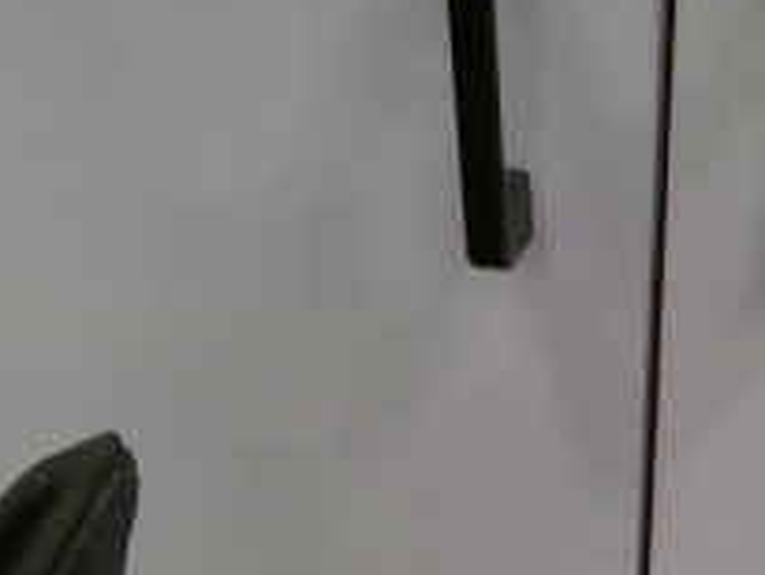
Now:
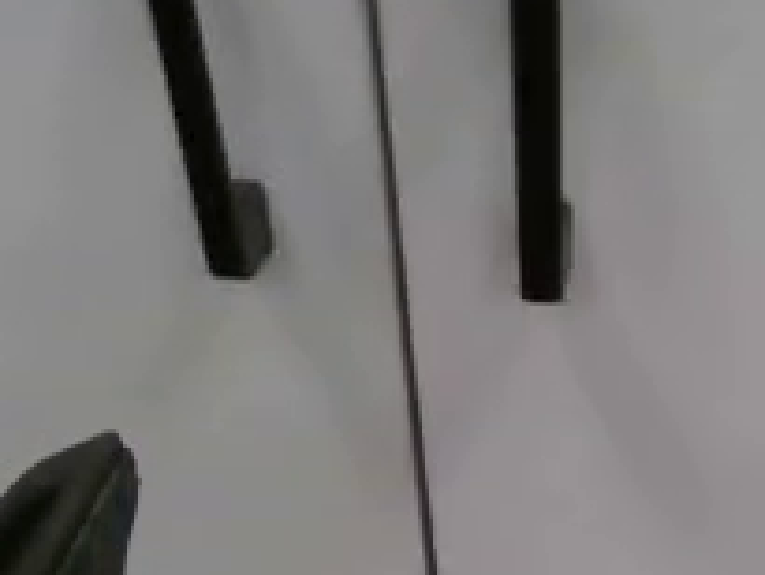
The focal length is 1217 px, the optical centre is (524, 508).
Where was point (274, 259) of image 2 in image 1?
[531, 250]
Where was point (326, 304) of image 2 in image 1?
[577, 300]
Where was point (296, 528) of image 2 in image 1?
[512, 524]
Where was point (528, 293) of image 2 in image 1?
out of view
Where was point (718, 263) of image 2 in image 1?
out of view
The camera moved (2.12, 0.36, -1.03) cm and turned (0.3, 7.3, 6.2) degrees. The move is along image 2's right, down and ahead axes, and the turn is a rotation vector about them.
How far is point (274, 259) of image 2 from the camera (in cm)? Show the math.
Match in image 1: (531, 250)
Lens distortion: small
Without the rotation = (531, 250) rotated by (-0.3, -7.3, -6.2) degrees = (348, 264)
Disparity in x = 348 - 274 = 74 px
Pixels from centre = 348 - 524 = -176 px
Depth = (focal length · move right - pixels from centre · move ahead) / disparity = (1217 · 2.12 - (-176) · (-1.03)) / 74 = (2580.04 - 181.28) / 74 = 2398.76 / 74 = 32.4 cm
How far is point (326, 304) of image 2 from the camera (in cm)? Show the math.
Match in image 1: (577, 300)
Lens distortion: small
Without the rotation = (577, 300) rotated by (-0.3, -7.3, -6.2) degrees = (399, 310)
Disparity in x = 399 - 326 = 73 px
Pixels from centre = 399 - 524 = -125 px
Depth = (focal length · move right - pixels from centre · move ahead) / disparity = (1217 · 2.12 - (-125) · (-1.03)) / 73 = (2580.04 - 128.75) / 73 = 2451.29 / 73 = 33.6 cm
